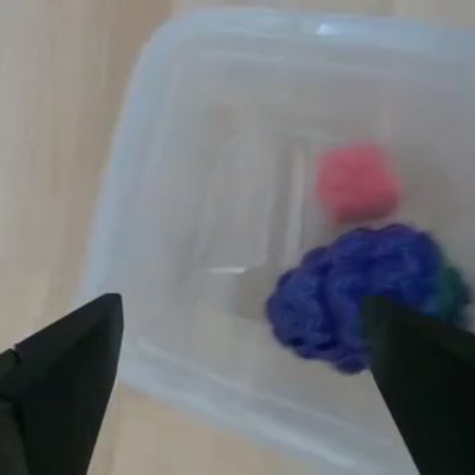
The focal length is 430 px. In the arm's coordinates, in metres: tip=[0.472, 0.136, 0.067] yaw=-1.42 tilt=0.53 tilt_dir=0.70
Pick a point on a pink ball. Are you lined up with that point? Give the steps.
Pink ball: pixel (358, 186)
Going straight down, the gripper lands at: (266, 308)
Error right in the picture ≈ 0.029 m
Error up in the picture ≈ 0.040 m
Picture right, in the arm's axes = (cos(yaw), sin(yaw)) = (cos(-1.42), sin(-1.42)) = (0.150, -0.989)
Picture up, in the arm's axes = (-sin(yaw), cos(yaw)) = (0.989, 0.150)
Move = error right · picture right + error up · picture up = 0.029 · (0.150, -0.989) + 0.040 · (0.989, 0.150) = (0.044, -0.023) m
Goal = tip + move = (0.472, 0.136) + (0.044, -0.023) = (0.516, 0.113) m
Length of the move = √(0.044² + (-0.023)²) = 0.050 m
Lined up (within 0.02 m)? 0.050 ≥ 0.02, so no
